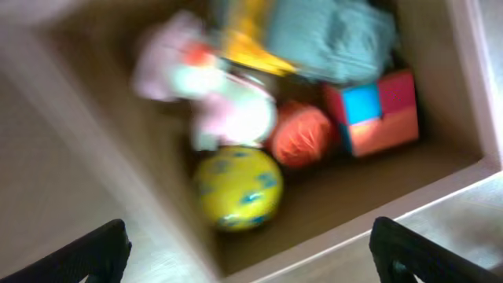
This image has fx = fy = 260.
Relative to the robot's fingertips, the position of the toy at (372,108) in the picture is higher.
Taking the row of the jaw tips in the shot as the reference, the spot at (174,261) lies below it.
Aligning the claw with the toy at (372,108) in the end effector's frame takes 8.7 cm right and 1.3 cm up.
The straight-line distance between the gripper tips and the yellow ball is 9.0 cm.
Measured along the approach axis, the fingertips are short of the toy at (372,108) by 10.4 cm.
